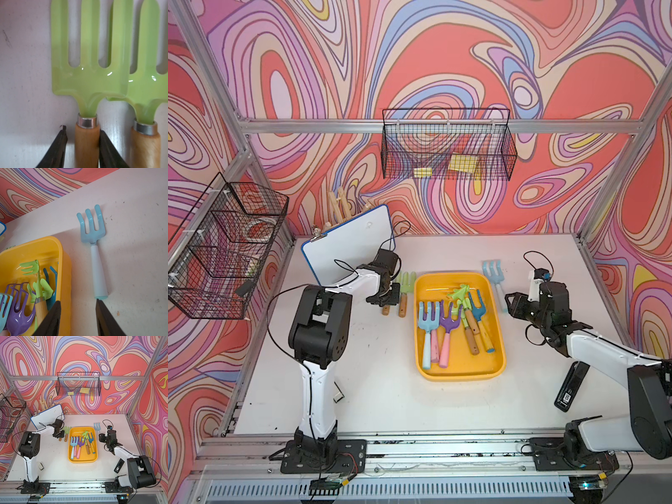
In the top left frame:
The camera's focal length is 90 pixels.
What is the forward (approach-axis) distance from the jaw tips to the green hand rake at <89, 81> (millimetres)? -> 10 mm
